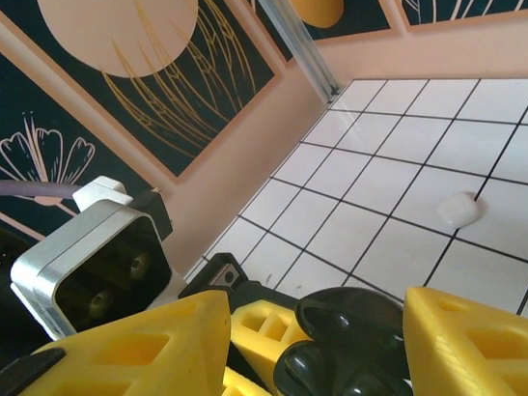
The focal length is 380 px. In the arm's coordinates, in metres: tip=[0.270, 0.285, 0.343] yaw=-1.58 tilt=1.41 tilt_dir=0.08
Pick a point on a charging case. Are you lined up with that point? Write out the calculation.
Charging case: at (342, 338)
Where the gripper would land, going straight down: (380, 373)
Offset right in the image ≈ -0.009 m
Offset up in the image ≈ 0.012 m
Image right, in the arm's axes = (cos(yaw), sin(yaw)) = (cos(-1.58), sin(-1.58)) = (-0.009, -1.000)
Image up, in the arm's axes = (-sin(yaw), cos(yaw)) = (1.000, -0.009)
Move = offset right * image right + offset up * image up = -0.009 * (-0.009, -1.000) + 0.012 * (1.000, -0.009) = (0.012, 0.009) m
New position = tip + move = (0.270, 0.285) + (0.012, 0.009) = (0.282, 0.294) m
Distance to move = sqrt(0.012^2 + 0.009^2) = 0.015 m
Lined up (within 0.02 m)? 0.015 < 0.02, so yes
